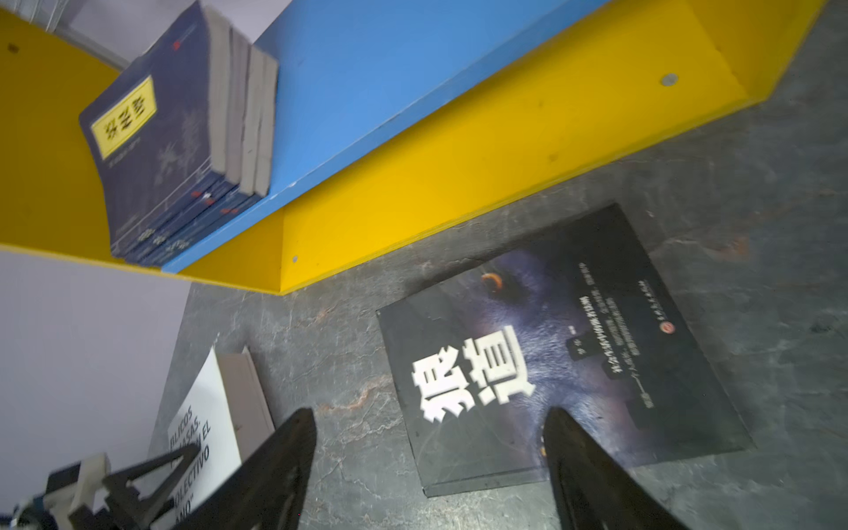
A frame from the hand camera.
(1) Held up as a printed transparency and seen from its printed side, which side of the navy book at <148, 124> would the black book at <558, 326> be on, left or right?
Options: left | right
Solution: right
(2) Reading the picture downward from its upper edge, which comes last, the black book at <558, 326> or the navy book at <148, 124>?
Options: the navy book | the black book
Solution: the black book
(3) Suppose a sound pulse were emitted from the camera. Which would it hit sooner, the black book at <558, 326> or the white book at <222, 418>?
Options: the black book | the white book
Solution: the black book
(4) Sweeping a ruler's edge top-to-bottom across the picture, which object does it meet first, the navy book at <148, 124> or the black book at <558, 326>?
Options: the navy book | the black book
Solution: the navy book
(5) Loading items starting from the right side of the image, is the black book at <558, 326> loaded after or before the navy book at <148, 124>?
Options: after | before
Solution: before
